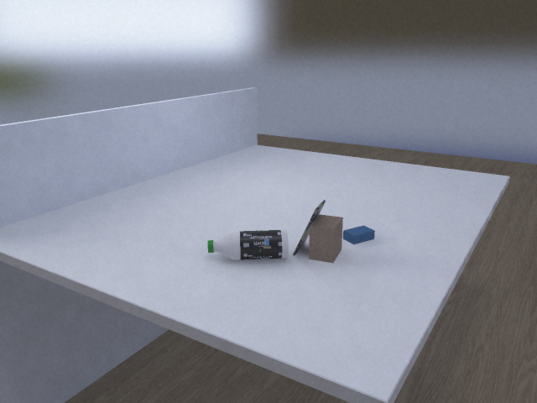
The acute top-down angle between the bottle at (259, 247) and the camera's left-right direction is 4°.
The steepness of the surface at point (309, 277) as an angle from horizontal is 0°.
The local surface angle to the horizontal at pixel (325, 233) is 90°.
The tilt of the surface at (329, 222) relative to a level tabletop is 0°.
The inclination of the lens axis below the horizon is 19°.
